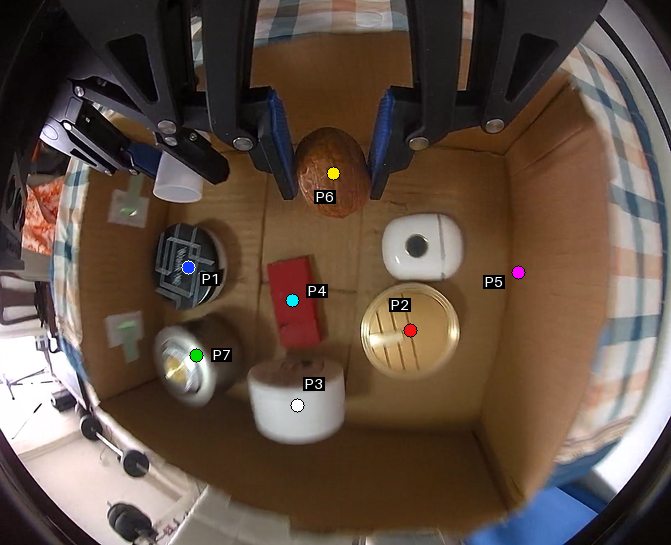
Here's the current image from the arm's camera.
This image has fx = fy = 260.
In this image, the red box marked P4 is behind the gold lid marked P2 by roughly 4.2 cm.
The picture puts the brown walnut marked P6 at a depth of 9.3 cm.
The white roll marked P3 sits 13.3 cm from the camera.
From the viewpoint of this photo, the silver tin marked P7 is 15.4 cm away.
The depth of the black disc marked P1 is 18.6 cm.
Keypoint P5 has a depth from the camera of 14.9 cm.
